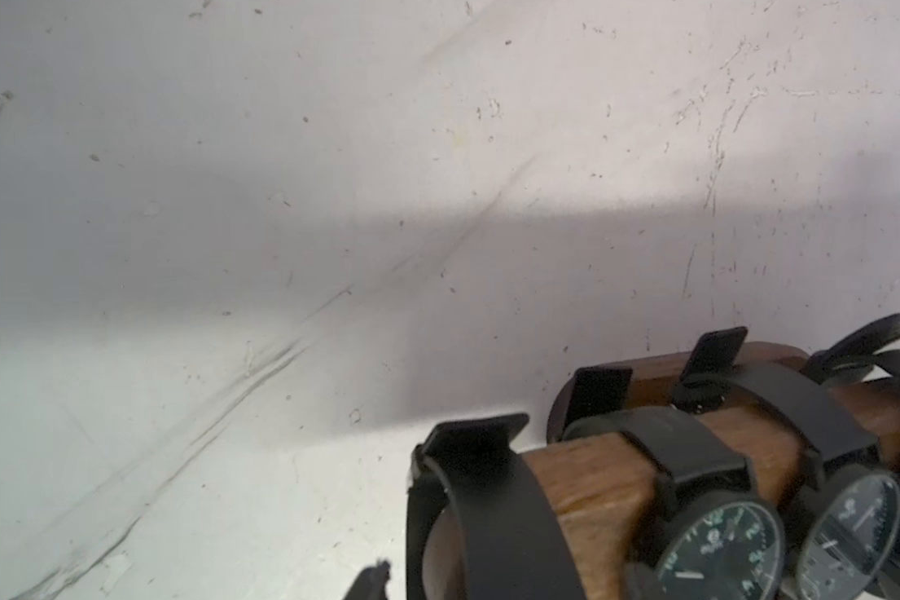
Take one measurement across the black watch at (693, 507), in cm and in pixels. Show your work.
Actual size ≈ 3.2 cm
Edge pixels: (636, 544), (752, 470)
Apparent size = √((752 − 636)² + (544 − 470)²) = 138 px
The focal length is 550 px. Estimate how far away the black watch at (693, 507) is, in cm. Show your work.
Distance = focal length × actual size / apparent size = 550 × 3.2 / 138 = 12.8 cm
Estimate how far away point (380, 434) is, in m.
0.19
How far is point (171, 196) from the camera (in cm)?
16.2
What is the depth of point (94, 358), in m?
0.16
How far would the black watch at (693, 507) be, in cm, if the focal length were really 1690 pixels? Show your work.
Distance = focal length × actual size / apparent size = 1690 × 3.2 / 138 = 39.2 cm
